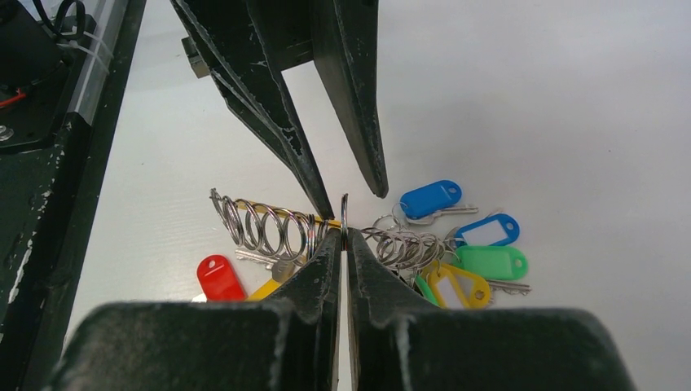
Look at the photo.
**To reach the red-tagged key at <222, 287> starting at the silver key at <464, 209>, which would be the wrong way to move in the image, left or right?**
right

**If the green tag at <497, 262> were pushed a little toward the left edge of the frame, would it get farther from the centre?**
no

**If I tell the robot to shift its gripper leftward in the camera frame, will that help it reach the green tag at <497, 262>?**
no

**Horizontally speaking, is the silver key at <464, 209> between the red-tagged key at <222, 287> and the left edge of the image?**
no

